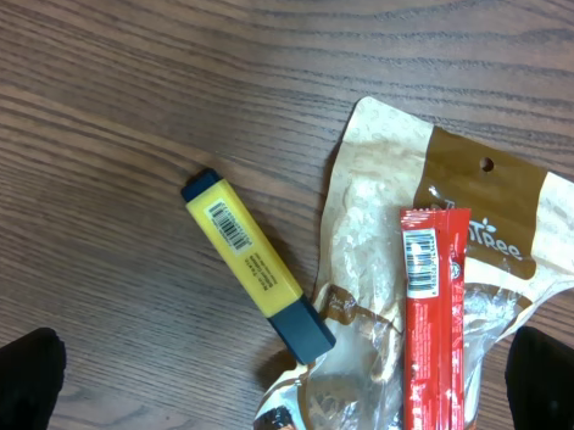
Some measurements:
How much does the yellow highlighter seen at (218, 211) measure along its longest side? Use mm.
116
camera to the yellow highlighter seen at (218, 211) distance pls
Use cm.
20.4
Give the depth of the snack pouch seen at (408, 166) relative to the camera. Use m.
0.202
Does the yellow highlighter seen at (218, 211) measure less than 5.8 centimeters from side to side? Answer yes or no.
Yes
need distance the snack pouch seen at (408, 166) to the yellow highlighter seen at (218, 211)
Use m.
0.100
